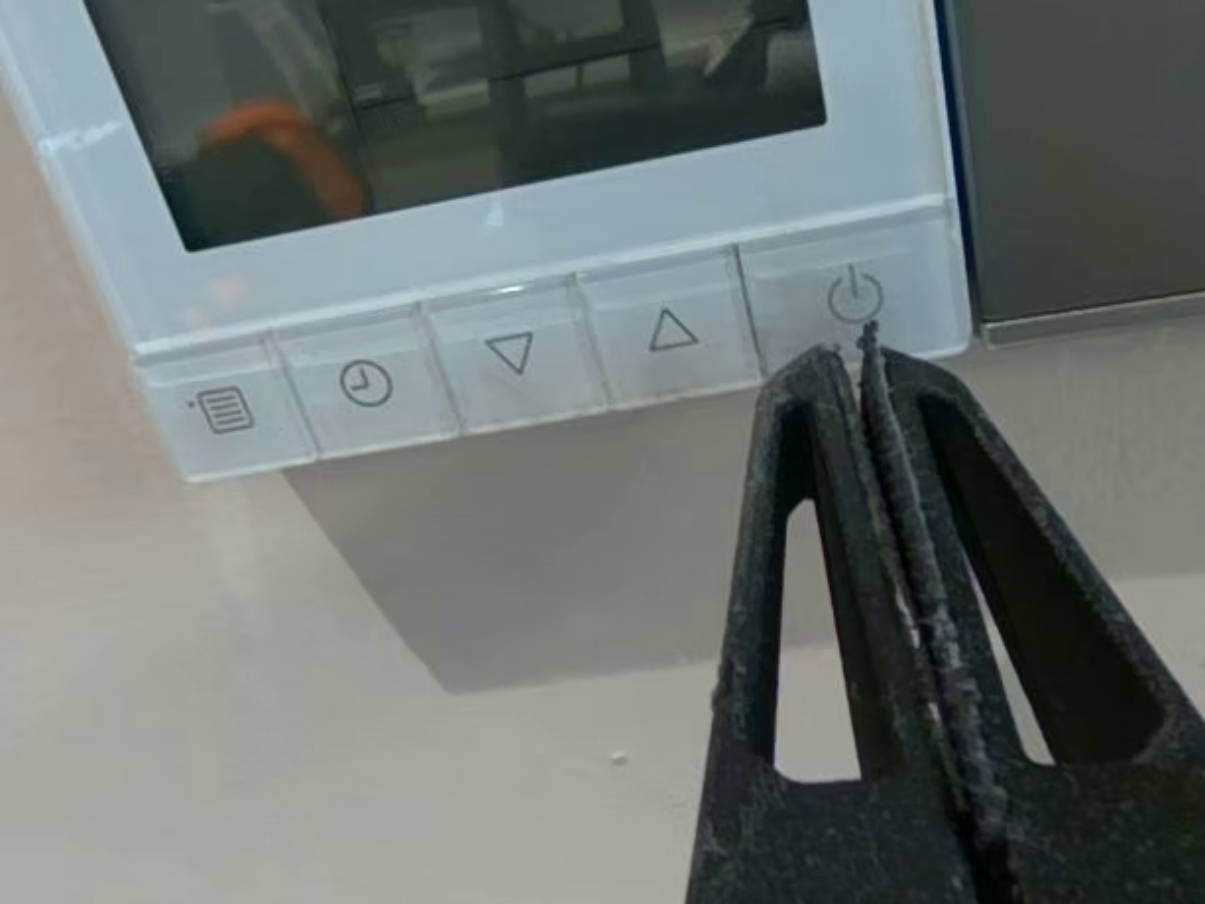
Teleop here, how wide is the buttons so I can set the jaws in cm? Leave out the unit. 1.5
Tell me the distance between the camera and the buttons. (Unit: cm) Leave out the unit. 12.4
